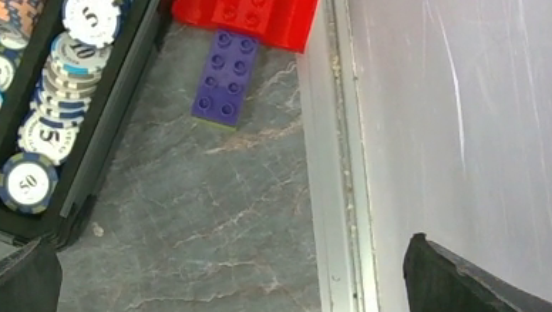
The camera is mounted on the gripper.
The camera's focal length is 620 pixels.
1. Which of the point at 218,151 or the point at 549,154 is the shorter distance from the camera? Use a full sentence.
Of the point at 218,151 and the point at 549,154, the camera is closer to the point at 549,154.
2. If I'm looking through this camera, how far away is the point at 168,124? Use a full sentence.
The z-distance from the camera to the point at 168,124 is 43.6 cm.
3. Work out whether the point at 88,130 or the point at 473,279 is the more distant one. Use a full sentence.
Between the point at 88,130 and the point at 473,279, the one lying at greater depth is the point at 88,130.
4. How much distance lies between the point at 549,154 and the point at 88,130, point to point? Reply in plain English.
Straight-line distance, the point at 549,154 to the point at 88,130: 27.4 cm.
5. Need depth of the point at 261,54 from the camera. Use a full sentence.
From the lens, the point at 261,54 is about 45.0 cm away.
